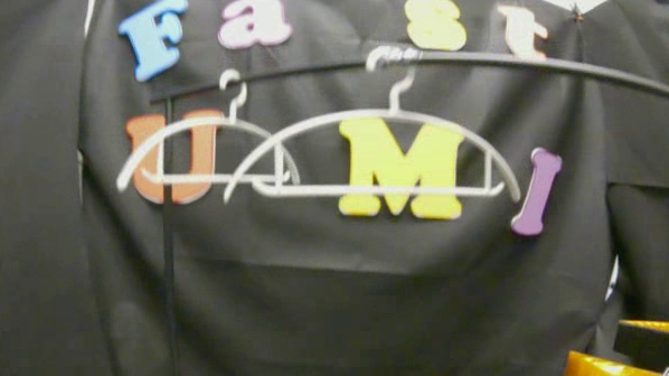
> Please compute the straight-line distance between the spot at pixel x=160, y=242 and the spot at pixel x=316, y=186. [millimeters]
~477 millimeters
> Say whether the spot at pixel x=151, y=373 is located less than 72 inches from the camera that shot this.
yes
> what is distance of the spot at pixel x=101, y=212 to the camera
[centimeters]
That's 92.2 centimeters.
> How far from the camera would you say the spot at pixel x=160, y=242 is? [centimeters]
I'd estimate 93.4 centimeters.
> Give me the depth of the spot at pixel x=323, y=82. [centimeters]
Estimated at 94.7 centimeters.
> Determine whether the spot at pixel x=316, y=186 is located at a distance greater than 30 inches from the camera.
yes
